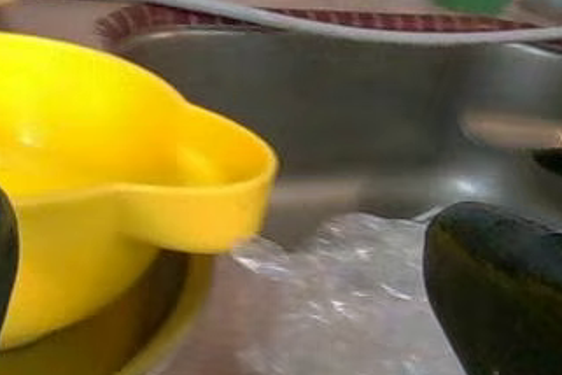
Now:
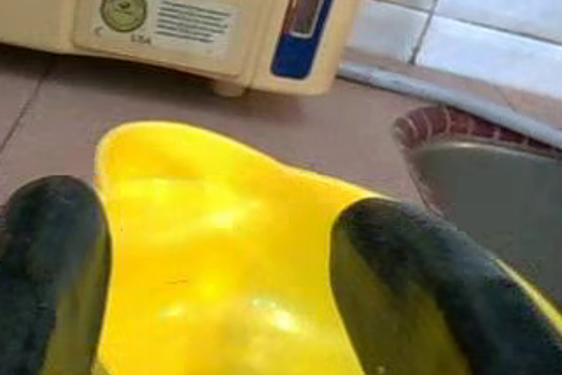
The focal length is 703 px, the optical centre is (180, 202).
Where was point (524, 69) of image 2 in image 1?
out of view
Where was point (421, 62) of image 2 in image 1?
out of view
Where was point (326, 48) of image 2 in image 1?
out of view
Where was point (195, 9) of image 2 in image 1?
out of view
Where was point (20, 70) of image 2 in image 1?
out of view
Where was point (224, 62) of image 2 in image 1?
out of view
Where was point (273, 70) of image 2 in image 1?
out of view
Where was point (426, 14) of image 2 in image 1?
out of view
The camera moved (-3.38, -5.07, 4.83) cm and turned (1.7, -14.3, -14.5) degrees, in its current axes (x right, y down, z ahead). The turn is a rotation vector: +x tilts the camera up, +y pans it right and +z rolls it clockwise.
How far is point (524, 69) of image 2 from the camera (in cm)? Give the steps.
Match in image 1: out of view, so can't triangulate
Depth by eye: about 48.9 cm
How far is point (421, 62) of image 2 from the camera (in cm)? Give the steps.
Match in image 1: out of view, so can't triangulate
Depth by eye: about 48.6 cm
